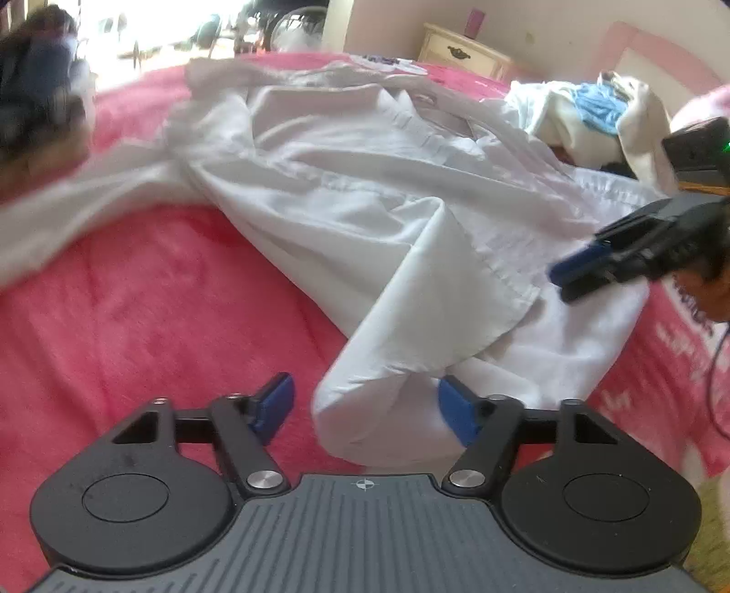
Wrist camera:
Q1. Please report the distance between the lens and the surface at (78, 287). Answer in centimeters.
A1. 18.0 cm

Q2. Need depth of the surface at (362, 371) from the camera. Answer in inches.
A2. 5.6 in

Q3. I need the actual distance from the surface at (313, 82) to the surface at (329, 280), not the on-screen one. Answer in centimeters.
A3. 41.2 cm

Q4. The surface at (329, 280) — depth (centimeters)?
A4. 21.8 cm

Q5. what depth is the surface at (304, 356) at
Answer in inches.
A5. 7.7 in

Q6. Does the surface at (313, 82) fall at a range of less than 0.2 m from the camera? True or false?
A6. false

